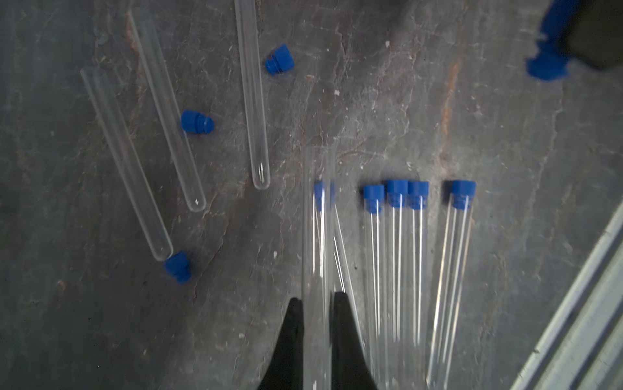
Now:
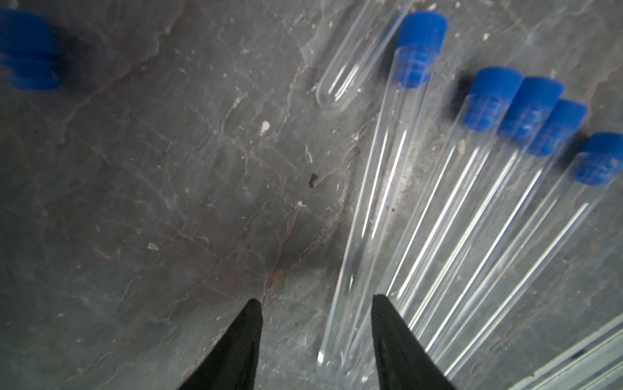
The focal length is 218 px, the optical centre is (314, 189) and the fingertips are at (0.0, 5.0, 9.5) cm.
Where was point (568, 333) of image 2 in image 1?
[540, 306]
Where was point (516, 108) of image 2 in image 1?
[390, 196]
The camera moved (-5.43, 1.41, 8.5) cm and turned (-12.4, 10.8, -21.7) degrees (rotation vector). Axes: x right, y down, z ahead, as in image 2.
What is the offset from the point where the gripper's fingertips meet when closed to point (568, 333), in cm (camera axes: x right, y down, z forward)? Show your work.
Match in image 1: (540, 306)
Lens distortion: small
With the camera's turn undone = (540, 306) rotated by (12.4, -10.8, 21.7) degrees = (416, 291)
Shift in x = 416 - 568 = -152 px
Pixels from centre = 416 - 314 = 102 px
Depth = (focal length * move right - pixels from centre * move ahead) / shift = (218 * (-5.43) - 102 * 8.5) / (-152) = (-1183.74 - 867) / (-152) = -2050.74 / (-152) = 13.5 cm
Right of the camera: about 15.7 cm
Down from the camera: about 8.4 cm
From the fingertips = (right, down, depth) - fingertips = (15.7, 8.4, 13.5) - (0.0, 5.0, 9.5) = (15.7, 3.4, 4.0) cm
Between the fingers? no
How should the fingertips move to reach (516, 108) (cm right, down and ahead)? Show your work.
Match in image 1: (390, 196)
Lens distortion: small
With the camera's turn undone = (390, 196) rotated by (12.4, -10.8, 21.7) degrees = (348, 169)
Shift in x = 348 - 516 = -168 px
Pixels from centre = 348 - 314 = 34 px
Depth = (focal length * move right - pixels from centre * move ahead) / shift = (218 * (-5.43) - 34 * 8.5) / (-168) = (-1183.74 - 289) / (-168) = -1472.74 / (-168) = 8.8 cm
Right of the camera: about 8.1 cm
Down from the camera: about -3.1 cm
From the fingertips = (right, down, depth) - fingertips = (8.1, -3.1, 8.8) - (0.0, 5.0, 9.5) = (8.1, -8.1, -0.7) cm
Between the fingers? no
